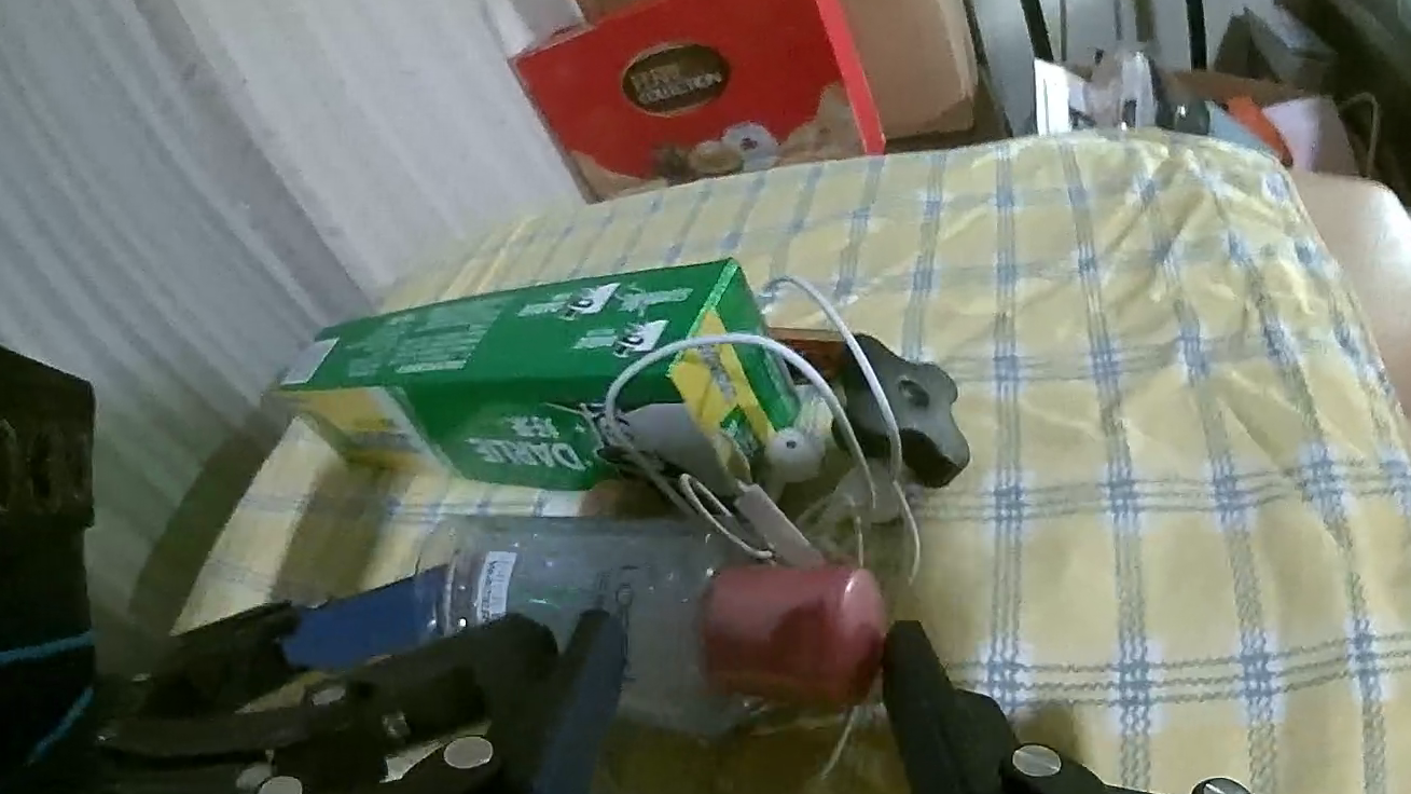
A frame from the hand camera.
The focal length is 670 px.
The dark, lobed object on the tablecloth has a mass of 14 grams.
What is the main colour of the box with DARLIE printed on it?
Green
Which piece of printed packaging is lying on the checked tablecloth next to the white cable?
The DARLIE box is lying on the tablecloth next to the white cable.
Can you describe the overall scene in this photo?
A black gripper reaches over a table covered with a checked cloth, close to a cluster of items that includes a printed carton, a clear plastic container, a white cable and a dark lobed object. A large box stands behind the table, and a pale pleated curtain hangs on the left.
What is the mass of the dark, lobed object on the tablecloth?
14 grams
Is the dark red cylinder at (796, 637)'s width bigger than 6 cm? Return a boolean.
False
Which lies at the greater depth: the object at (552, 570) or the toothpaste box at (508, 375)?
The toothpaste box
